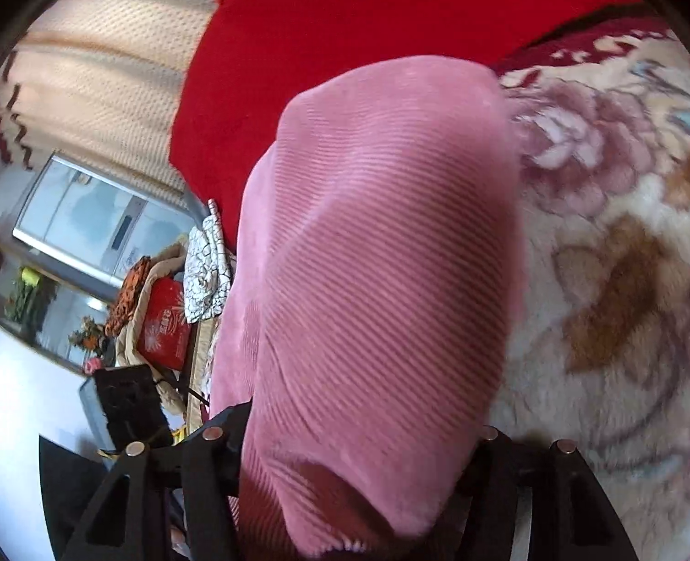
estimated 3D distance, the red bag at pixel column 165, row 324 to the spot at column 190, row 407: 28cm.
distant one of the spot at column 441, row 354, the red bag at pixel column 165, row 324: The red bag at pixel column 165, row 324.
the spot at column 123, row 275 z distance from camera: 102cm.
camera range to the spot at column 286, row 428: 7cm.
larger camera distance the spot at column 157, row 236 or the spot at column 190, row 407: The spot at column 157, row 236.
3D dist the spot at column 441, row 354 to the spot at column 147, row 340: 96cm.
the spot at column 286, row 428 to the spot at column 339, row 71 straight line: 44cm.
